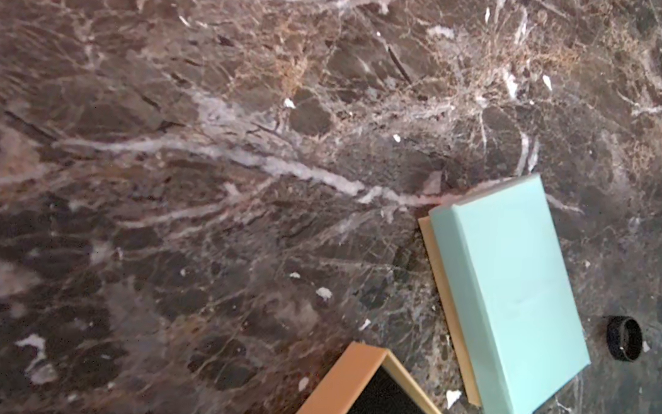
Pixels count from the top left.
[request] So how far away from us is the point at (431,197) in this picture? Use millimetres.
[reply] ~179 mm.
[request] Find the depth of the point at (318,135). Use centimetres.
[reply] ~16.1 cm.
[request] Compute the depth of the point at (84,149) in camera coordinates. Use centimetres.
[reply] ~13.2 cm.
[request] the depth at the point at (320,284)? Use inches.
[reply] ~6.0 in.
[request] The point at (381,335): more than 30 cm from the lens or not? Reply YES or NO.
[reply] NO.
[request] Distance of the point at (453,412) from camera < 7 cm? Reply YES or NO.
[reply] NO.
